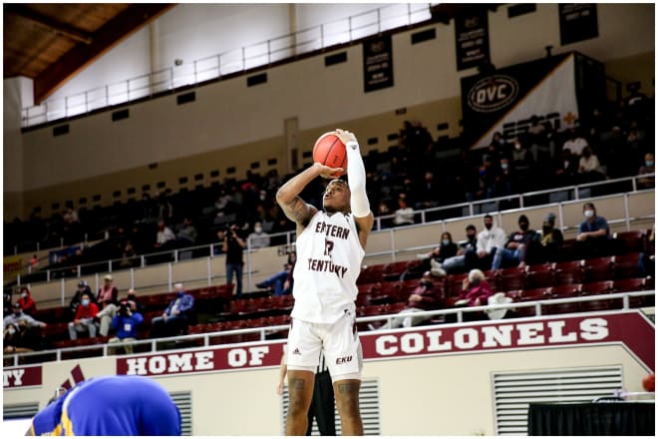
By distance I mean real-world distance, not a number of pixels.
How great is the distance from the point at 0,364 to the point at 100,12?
21.3 m

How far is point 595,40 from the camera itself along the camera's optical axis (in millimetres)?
19469

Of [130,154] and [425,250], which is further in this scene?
[130,154]

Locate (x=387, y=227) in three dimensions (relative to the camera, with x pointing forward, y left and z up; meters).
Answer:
(16.84, -1.06, -0.15)

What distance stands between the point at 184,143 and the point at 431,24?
306 inches

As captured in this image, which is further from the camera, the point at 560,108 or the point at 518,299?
the point at 560,108

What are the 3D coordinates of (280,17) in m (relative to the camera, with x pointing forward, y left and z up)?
(24.56, 1.29, 5.37)

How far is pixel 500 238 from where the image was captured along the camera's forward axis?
1354 cm

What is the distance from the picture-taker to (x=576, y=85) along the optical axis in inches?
728

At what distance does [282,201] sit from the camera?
18.0 feet

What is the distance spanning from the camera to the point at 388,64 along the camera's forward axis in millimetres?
21875

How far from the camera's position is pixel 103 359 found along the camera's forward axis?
13477 mm

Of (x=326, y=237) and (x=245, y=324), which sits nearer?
(x=326, y=237)

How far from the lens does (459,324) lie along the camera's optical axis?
1070 cm

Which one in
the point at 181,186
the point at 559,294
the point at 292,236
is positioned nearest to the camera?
the point at 559,294

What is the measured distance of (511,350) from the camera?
34.0 feet

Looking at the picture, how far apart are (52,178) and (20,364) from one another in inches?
515

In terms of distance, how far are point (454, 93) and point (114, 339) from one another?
1031cm

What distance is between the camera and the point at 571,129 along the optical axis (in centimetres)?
1711

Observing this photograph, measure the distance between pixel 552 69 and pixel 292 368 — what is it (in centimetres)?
1481

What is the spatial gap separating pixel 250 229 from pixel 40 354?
5.27 metres

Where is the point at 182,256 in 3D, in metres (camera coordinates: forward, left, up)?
(19.14, 3.03, -0.77)

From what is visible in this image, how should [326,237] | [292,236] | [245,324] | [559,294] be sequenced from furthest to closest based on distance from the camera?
[292,236], [245,324], [559,294], [326,237]
